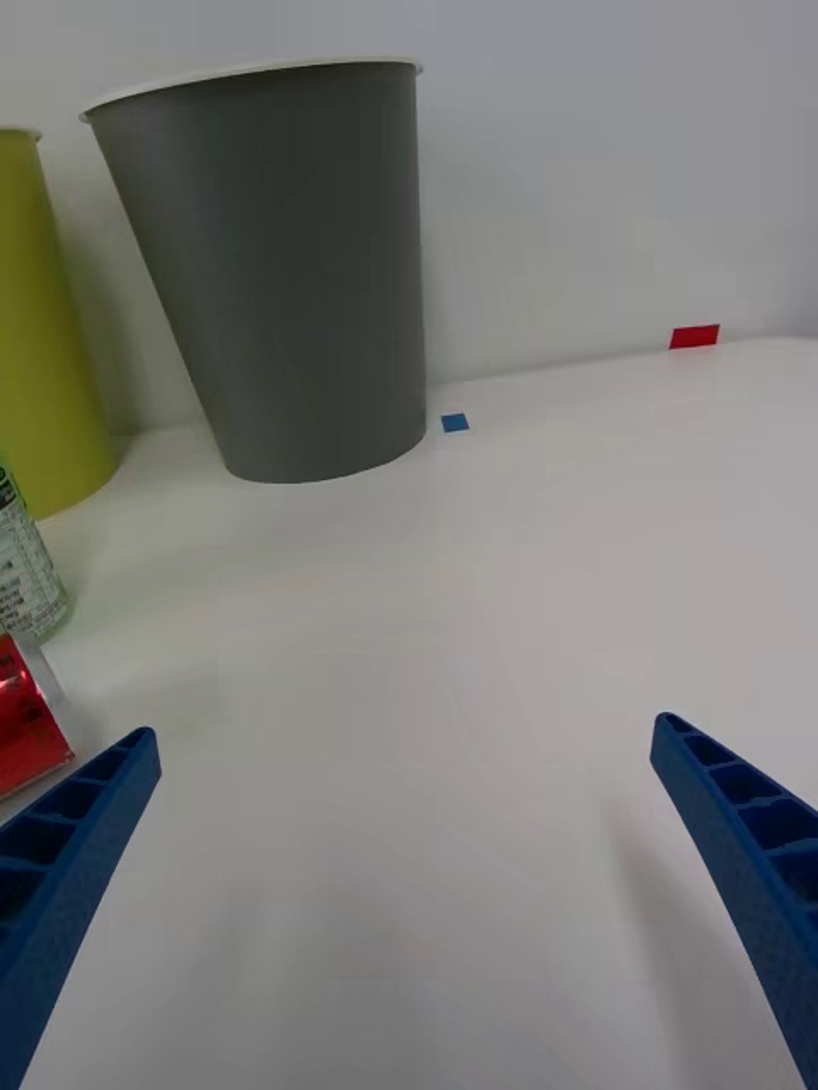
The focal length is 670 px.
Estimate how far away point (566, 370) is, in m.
0.600
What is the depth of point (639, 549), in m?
0.329
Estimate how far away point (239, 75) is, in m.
0.321
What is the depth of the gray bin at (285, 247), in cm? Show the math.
True size ≈ 23.0 cm
Edge pixels: (248, 71), (278, 480)
Apparent size = √((278 - 248)² + (480 - 71)²) = 410 px
Distance = focal length · true size / apparent size = 670 · 23.0 / 410 = 37.6 cm
